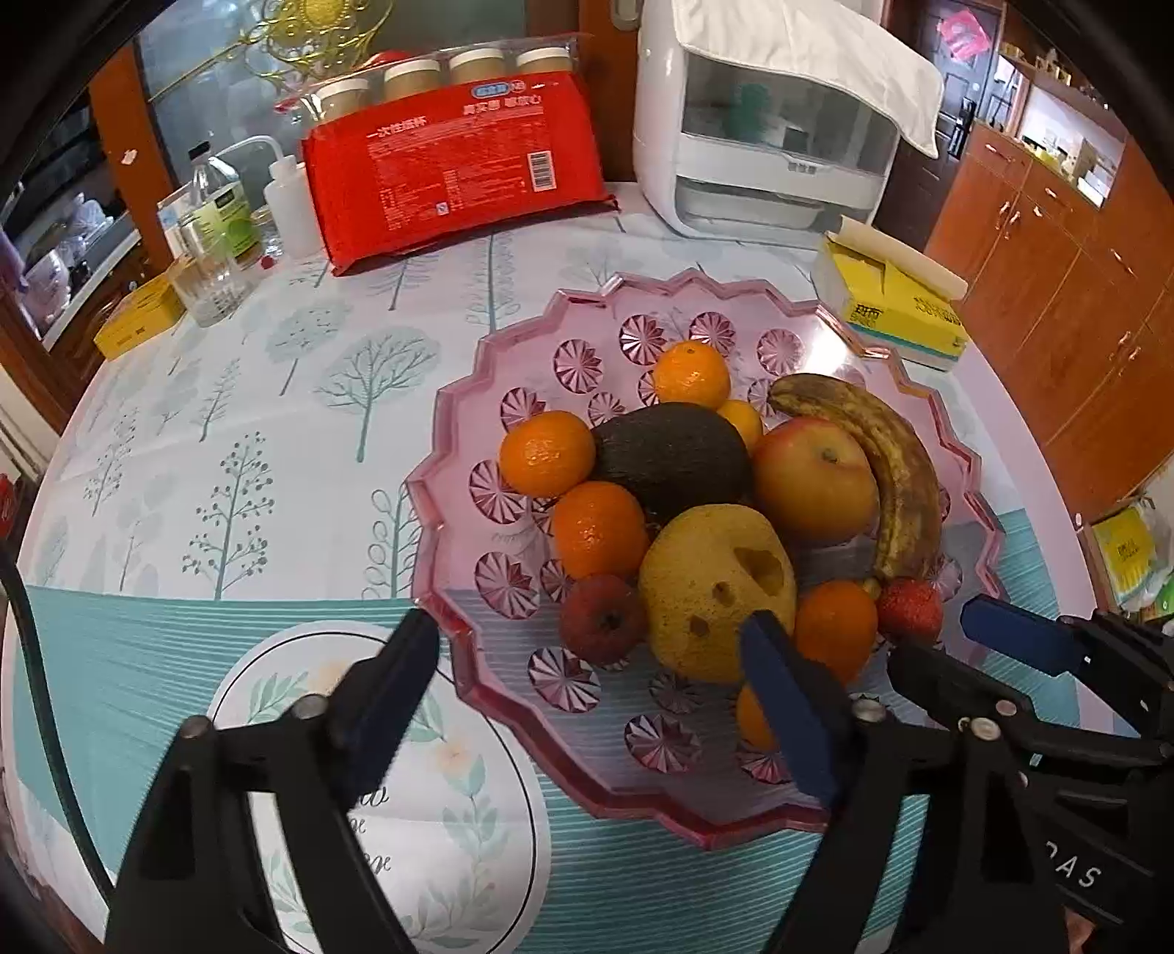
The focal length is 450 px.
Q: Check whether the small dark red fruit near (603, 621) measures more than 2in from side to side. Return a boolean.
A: False
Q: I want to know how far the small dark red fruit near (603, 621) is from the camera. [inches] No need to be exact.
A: 6
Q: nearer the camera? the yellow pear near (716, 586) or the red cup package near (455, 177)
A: yellow pear
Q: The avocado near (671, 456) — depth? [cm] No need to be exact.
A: 19
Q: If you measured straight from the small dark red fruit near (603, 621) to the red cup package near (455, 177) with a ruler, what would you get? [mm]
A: 396
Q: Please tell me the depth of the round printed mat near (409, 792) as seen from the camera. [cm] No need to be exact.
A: 16
